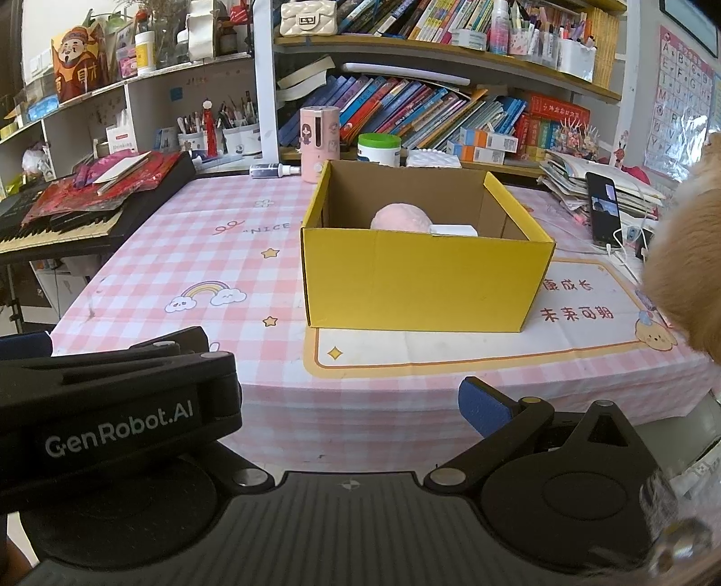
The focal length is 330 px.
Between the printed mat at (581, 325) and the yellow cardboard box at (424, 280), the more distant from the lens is the printed mat.
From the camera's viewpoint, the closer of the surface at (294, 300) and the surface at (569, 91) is the surface at (294, 300).
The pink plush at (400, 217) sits 0.40 metres from the camera.
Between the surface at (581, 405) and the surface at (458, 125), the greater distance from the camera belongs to the surface at (458, 125).
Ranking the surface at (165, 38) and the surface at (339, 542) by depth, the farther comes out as the surface at (165, 38).
